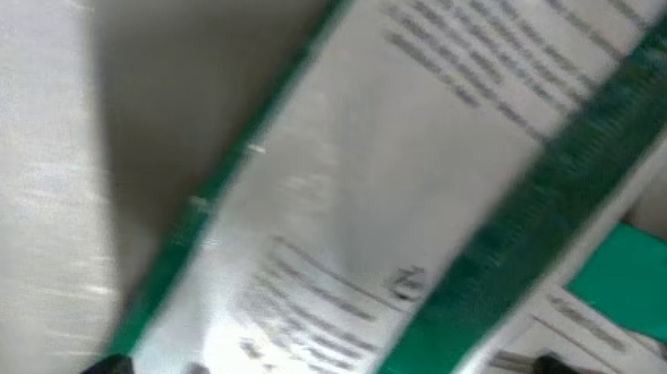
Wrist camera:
Compare the depth of the surface at [176, 32] and the surface at [580, 256]; which is closer to the camera? Return JSON.
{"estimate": "surface at [176, 32]"}

Camera distance of the surface at [180, 78]? (in cm) Return JSON.
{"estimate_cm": 9.6}

distance from camera to the surface at [572, 183]? (in cm) Return JSON.
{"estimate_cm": 10.9}

What's the length of the vector from the surface at [354, 92] to the surface at [572, 183]? (in cm) Return JSON.
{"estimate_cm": 5.1}

Give me the range from the camera to the surface at [354, 92]. (in cm) Return JSON.
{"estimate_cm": 9.8}

depth of the surface at [13, 332]
(in cm) Return JSON.
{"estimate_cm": 10.4}

How far is the surface at [544, 166] from me, looking through this camera? (in cm) Return JSON.
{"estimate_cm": 10.7}

